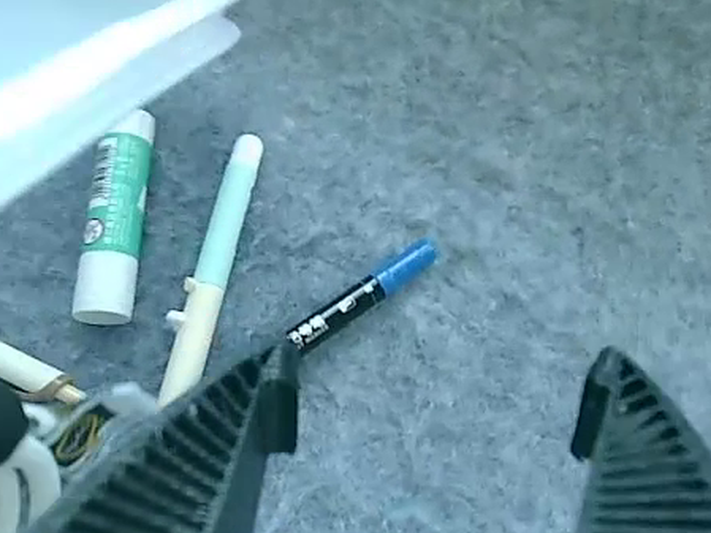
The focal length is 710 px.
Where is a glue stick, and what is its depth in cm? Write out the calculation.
Location: (116, 209)
Edges: (88, 214), (143, 220)
Apparent size = √((143 − 88)² + (220 − 214)²) = 55 px
Physical size ≈ 1.9 cm
Depth = focal length × physical size ÷ apparent size = 710 × 1.9 ÷ 55 = 24.5 cm
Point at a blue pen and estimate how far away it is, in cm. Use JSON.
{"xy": [323, 323], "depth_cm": 23.9}
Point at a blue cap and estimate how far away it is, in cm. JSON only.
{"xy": [415, 260], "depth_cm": 25.4}
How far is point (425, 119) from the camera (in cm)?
28.9
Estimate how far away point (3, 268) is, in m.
0.265
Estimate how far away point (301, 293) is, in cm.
25.8
